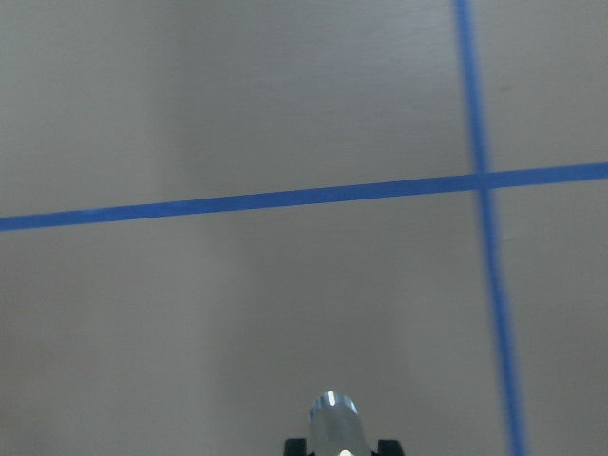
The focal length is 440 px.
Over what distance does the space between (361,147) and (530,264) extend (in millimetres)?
136

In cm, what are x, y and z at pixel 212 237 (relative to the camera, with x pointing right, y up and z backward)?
(-6.7, -0.8, -31.8)

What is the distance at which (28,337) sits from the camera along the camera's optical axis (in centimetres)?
33.8

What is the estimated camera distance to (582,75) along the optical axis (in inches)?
11.16

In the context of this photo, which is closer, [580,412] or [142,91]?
[580,412]

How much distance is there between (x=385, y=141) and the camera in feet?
0.986

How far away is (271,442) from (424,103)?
25.9 centimetres

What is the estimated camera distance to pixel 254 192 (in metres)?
0.313

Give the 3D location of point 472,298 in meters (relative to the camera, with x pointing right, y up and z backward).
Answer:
(0.112, -0.048, -0.292)

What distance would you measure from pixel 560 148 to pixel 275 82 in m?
0.196

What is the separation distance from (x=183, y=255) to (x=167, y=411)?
11.6 centimetres

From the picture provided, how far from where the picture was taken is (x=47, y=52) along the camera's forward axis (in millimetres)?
336

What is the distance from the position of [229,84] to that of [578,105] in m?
0.235

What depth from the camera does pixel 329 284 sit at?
0.306 metres

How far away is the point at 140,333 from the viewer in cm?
32.5

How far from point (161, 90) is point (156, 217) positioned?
0.093m

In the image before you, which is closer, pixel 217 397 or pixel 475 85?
pixel 475 85

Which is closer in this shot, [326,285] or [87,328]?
[326,285]

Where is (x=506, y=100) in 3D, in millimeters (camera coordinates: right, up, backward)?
(134, 84, -290)

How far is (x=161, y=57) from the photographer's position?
12.73 inches

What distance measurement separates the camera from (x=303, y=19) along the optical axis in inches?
12.14
